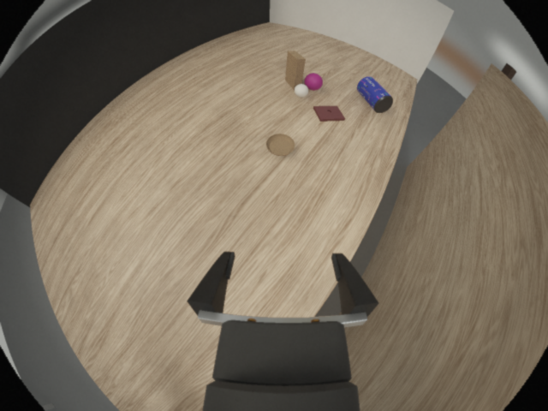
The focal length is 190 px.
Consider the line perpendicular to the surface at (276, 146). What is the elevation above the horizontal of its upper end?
about 90 deg
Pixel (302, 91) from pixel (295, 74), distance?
about 5.7 cm
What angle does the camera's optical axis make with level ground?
about 67 deg
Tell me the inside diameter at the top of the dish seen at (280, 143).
about 6.0 cm
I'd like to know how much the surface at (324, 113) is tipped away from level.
about 1 deg
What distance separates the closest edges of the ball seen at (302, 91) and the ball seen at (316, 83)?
about 1.4 cm
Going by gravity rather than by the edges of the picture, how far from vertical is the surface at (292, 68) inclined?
about 1 deg
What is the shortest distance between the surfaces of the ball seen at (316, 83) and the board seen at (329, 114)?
about 7.3 cm
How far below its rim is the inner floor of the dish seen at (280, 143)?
about 0.9 cm
